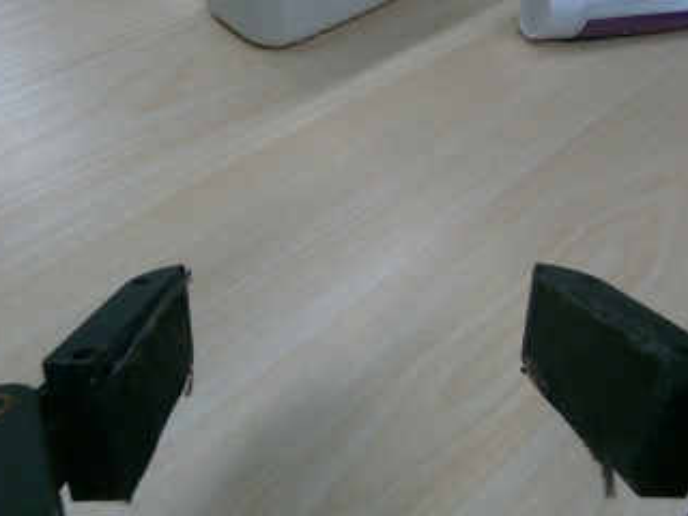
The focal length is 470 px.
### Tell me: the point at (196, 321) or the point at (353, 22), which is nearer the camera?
the point at (196, 321)

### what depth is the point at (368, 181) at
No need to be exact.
195 mm

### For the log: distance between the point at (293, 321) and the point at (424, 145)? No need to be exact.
104 mm

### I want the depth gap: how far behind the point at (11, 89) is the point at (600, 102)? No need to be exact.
33 mm

